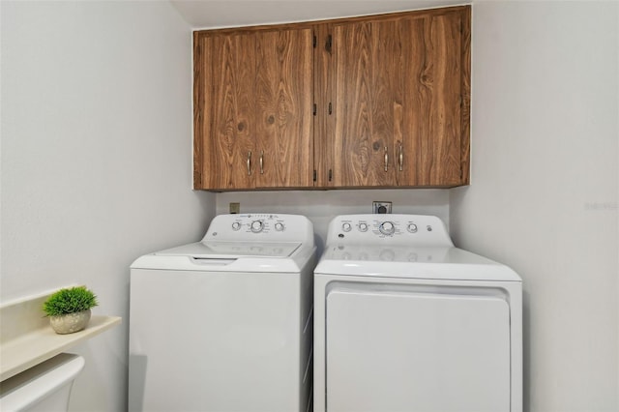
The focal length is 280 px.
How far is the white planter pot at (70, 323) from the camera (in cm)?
77.4
